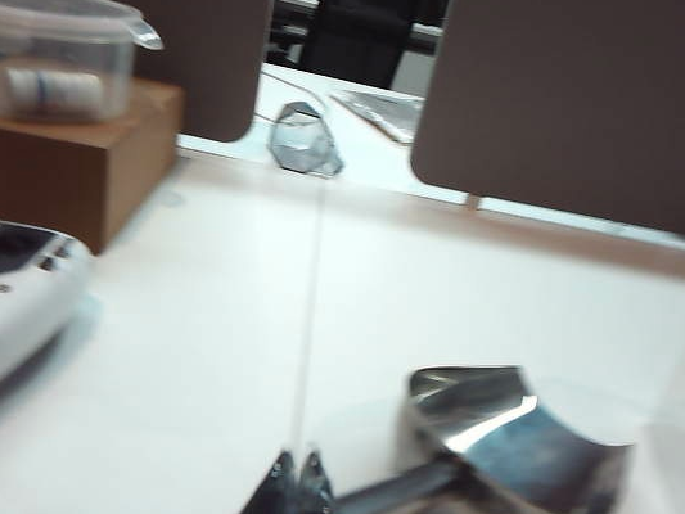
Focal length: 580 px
Q1. Estimate depth: the spot at pixel x=372, y=377. A rough figure will do. Answer in a sentence.
A1. The z-distance from the camera to the spot at pixel x=372, y=377 is 40 cm.

Q2. How far off is the spot at pixel x=526, y=405 from whoever took this picture? A rough figure will do. Answer in a sentence.
A2. The z-distance from the camera to the spot at pixel x=526, y=405 is 35 cm.

Q3. how far away is the spot at pixel x=49, y=251 from the spot at pixel x=55, y=479
A rough figure will do. Answer in a sentence.
A3. Taking depth into account, the spot at pixel x=55, y=479 and the spot at pixel x=49, y=251 are 13 cm apart.

